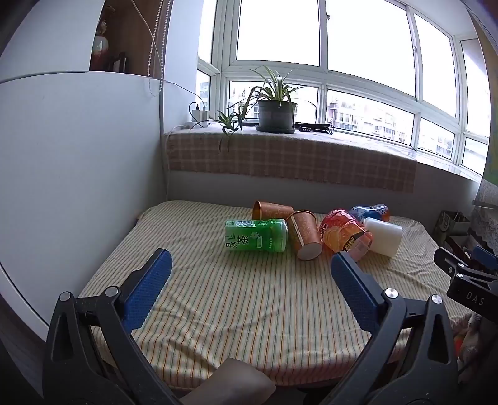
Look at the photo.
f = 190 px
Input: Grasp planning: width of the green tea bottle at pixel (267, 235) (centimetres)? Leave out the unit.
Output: 5.7
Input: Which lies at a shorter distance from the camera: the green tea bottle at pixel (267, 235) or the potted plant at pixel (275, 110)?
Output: green tea bottle
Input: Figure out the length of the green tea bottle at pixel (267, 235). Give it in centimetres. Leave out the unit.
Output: 11.3
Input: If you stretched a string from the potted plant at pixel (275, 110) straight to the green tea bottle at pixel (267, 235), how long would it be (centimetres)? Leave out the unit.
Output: 46.1
